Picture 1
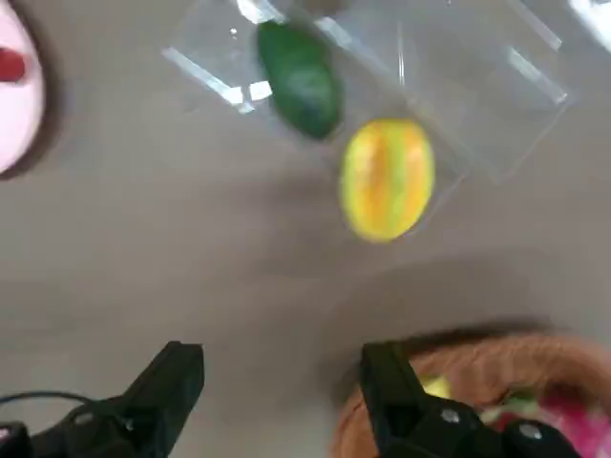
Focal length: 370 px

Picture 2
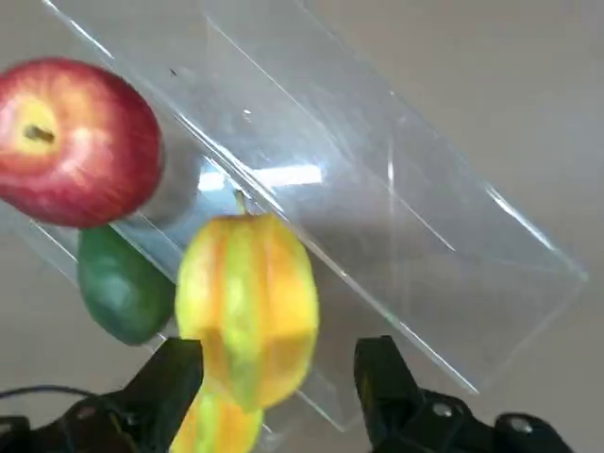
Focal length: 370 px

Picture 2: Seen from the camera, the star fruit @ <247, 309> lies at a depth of 16.8 centimeters.
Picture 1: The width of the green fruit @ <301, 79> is 4.9 centimeters.
